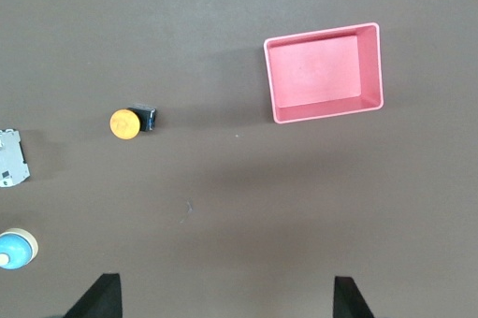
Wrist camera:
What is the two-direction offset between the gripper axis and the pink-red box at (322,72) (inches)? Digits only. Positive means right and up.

(+4.4, +5.3)

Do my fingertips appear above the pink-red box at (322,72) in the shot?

no

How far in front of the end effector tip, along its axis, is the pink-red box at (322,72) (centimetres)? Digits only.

38.1

